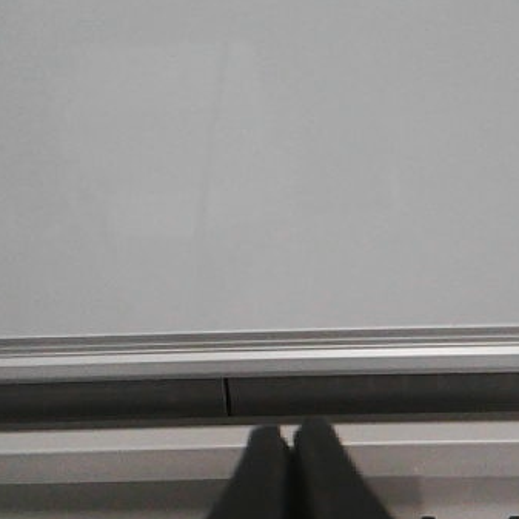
Work out how far the gripper fingertips are from the bare whiteboard near <290, 122>. The bare whiteboard near <290, 122> is located 173 millimetres from the end effector's fingertips.
